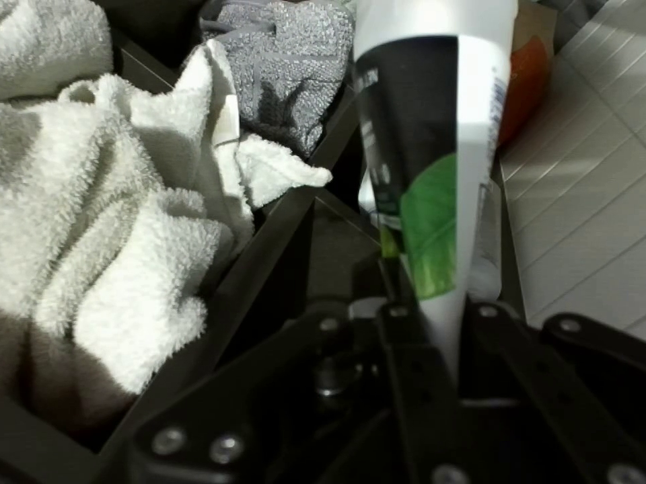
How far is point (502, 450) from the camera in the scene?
84 millimetres

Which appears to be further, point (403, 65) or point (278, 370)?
point (403, 65)

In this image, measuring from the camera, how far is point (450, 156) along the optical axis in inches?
5.26

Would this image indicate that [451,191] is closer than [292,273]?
Yes

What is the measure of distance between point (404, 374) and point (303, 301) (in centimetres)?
31.9

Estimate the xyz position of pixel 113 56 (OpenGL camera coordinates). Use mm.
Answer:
(-147, 130, -347)

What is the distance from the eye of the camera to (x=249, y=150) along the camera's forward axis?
1.117ft

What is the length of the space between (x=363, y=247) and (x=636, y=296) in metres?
0.195

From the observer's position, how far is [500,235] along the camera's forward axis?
0.508 meters

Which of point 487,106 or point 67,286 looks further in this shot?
point 67,286

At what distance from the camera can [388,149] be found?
140 mm

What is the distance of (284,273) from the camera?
31.9 cm

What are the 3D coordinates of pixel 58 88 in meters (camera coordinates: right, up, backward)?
(-0.164, 0.095, -0.307)

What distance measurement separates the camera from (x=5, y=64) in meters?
0.261

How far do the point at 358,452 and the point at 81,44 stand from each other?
0.311 metres

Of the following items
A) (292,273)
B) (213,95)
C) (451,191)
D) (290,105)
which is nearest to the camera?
(451,191)

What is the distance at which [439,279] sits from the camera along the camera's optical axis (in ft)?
0.444

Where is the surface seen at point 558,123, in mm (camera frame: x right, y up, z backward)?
(320, 162, -669)

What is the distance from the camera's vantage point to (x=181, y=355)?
0.208m

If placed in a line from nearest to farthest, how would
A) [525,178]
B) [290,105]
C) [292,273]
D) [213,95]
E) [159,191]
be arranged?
[159,191] → [213,95] → [292,273] → [290,105] → [525,178]

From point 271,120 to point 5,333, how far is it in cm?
37.5

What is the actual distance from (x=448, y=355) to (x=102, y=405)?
0.523 feet

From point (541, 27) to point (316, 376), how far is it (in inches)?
25.03
